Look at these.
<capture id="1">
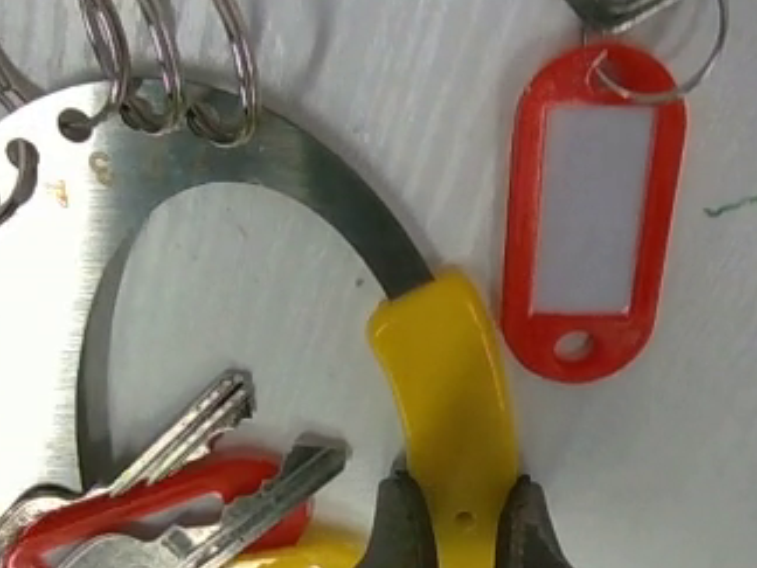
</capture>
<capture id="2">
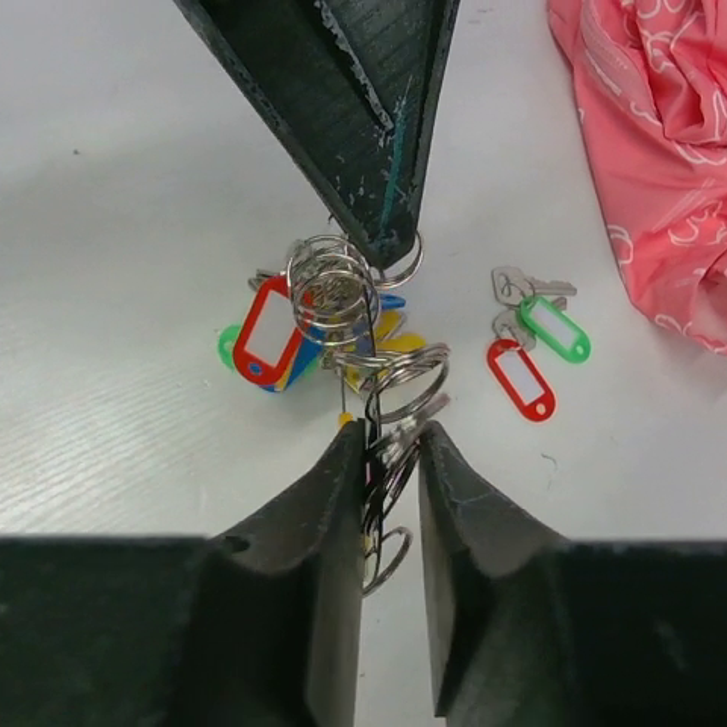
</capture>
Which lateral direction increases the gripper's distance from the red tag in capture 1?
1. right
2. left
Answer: 2.
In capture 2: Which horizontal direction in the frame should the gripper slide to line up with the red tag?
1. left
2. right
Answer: 2.
